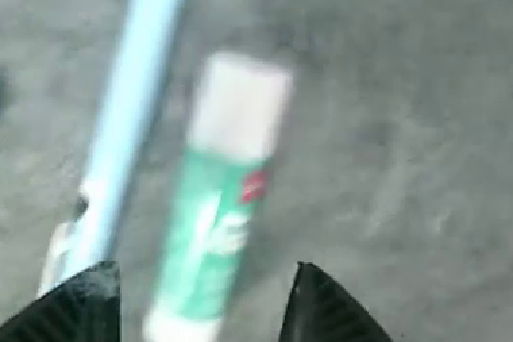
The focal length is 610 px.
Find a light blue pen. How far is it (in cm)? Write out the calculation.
Pixel: (130, 85)
Edges: (105, 86), (159, 100)
Apparent span = √((159 − 105)² + (100 − 86)²) = 56 px
Actual span ≈ 1.4 cm
Distance = focal length × actual span ÷ apparent span = 610 × 1.4 ÷ 56 = 15.2 cm
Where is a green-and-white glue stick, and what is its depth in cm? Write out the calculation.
Pixel: (216, 207)
Edges: (172, 198), (251, 219)
Apparent span = √((251 − 172)² + (219 − 198)²) = 82 px
Actual span ≈ 2.1 cm
Distance = focal length × actual span ÷ apparent span = 610 × 2.1 ÷ 82 = 15.6 cm
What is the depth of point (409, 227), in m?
0.169
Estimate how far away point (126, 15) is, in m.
0.150
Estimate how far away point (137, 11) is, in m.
0.146
